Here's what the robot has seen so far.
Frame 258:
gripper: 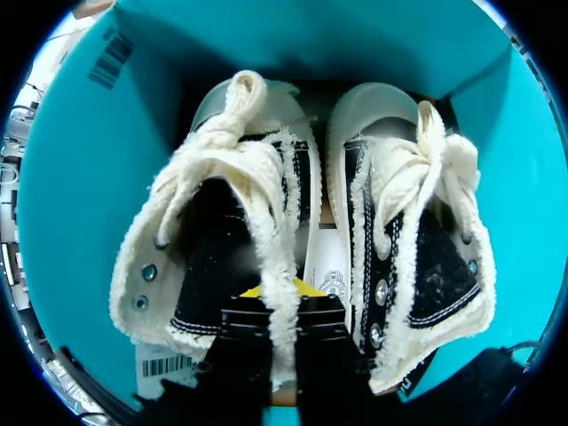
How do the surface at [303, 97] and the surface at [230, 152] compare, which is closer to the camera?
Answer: Comparing the surface at [303, 97] with the surface at [230, 152], the nearer to the camera is the surface at [230, 152].
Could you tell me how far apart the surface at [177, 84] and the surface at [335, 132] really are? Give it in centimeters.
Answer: As the crow flies, the surface at [177, 84] to the surface at [335, 132] is 13.3 cm.
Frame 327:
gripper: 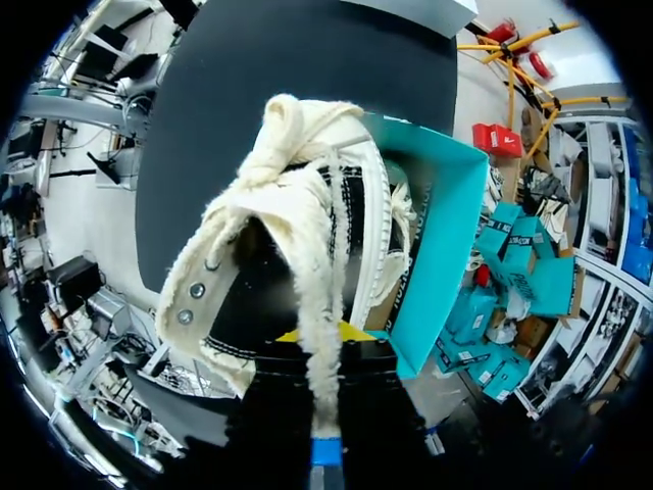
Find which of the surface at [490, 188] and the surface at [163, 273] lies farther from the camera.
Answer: Checking the surface at [490, 188] against the surface at [163, 273], the farther from the camera turns out to be the surface at [490, 188].
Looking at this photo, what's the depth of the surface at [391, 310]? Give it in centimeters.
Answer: The z-distance from the camera to the surface at [391, 310] is 44.1 cm.
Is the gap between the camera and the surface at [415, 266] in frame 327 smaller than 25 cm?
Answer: No.
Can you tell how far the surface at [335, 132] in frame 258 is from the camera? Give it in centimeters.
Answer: The distance from the camera to the surface at [335, 132] in frame 258 is 11.4 cm.
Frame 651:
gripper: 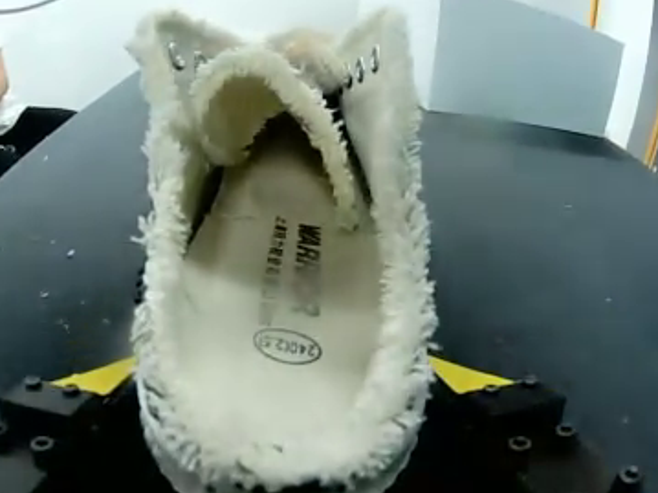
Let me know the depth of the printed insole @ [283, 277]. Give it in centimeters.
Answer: The distance from the camera to the printed insole @ [283, 277] comes out to 12.0 cm.
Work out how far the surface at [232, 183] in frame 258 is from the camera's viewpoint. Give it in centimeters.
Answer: Relative to the camera, the surface at [232, 183] in frame 258 sits at a depth of 6.8 cm.
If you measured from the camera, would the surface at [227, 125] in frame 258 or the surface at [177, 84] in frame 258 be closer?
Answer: Weighing the surface at [227, 125] in frame 258 against the surface at [177, 84] in frame 258 for camera distance, the nearer is the surface at [227, 125] in frame 258.
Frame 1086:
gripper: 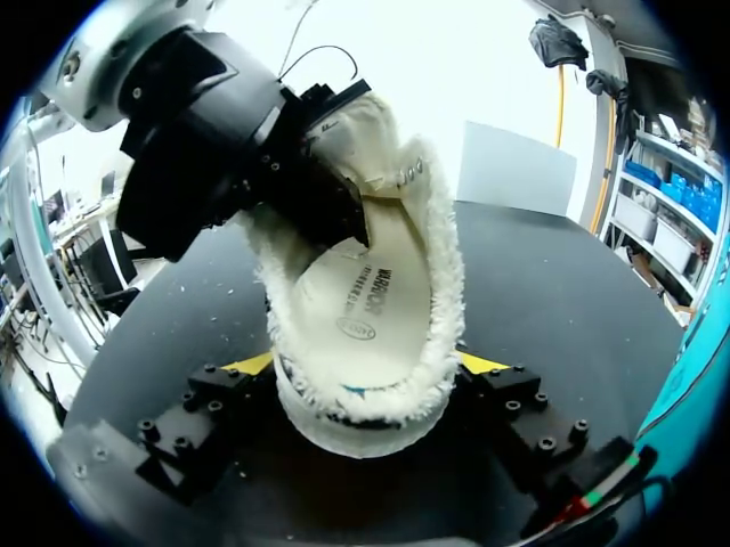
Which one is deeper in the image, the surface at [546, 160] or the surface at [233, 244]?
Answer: Of the two, the surface at [233, 244] and the surface at [546, 160], the farther is the surface at [546, 160].
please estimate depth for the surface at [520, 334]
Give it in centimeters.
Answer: The surface at [520, 334] is at a depth of 13.1 cm.
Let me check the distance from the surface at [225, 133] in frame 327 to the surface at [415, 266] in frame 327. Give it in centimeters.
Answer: Measured in 3D, the distance from the surface at [225, 133] in frame 327 to the surface at [415, 266] in frame 327 is 44.7 cm.
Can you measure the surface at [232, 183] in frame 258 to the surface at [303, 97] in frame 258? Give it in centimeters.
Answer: The distance separating the surface at [232, 183] in frame 258 and the surface at [303, 97] in frame 258 is roughly 12.8 cm.
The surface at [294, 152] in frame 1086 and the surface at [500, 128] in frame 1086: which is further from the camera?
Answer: Between the surface at [294, 152] in frame 1086 and the surface at [500, 128] in frame 1086, the more distant from the lens is the surface at [500, 128] in frame 1086.
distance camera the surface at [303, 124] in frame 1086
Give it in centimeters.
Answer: The estimated depth of the surface at [303, 124] in frame 1086 from the camera is 9.8 cm.
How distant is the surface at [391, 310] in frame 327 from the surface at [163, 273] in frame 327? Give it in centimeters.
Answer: The distance separating the surface at [163, 273] in frame 327 and the surface at [391, 310] in frame 327 is roughly 54.1 cm.
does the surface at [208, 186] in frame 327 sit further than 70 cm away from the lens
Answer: No.
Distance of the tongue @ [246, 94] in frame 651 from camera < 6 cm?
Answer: No.
